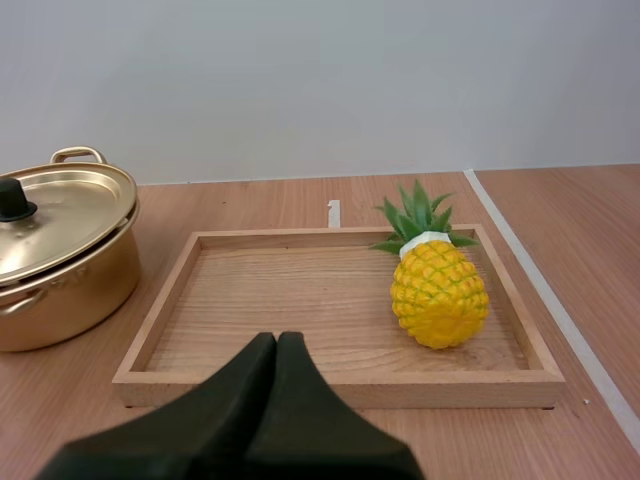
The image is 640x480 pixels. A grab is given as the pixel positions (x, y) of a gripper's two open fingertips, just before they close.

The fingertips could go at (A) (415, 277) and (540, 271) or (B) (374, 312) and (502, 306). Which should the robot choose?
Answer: B

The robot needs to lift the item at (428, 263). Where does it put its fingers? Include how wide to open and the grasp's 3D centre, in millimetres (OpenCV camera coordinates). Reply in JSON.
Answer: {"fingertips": [[374, 286], [505, 309]], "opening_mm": 82, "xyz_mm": [74, 35, 250]}

